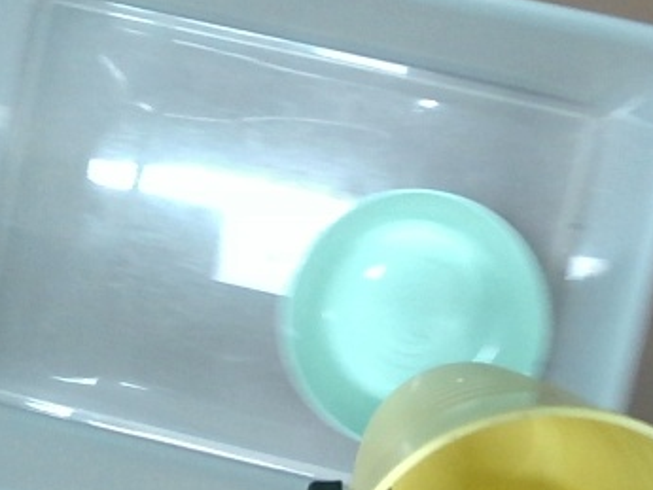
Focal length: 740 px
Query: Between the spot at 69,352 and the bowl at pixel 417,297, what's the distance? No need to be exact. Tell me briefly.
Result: About 186 mm, straight-line.
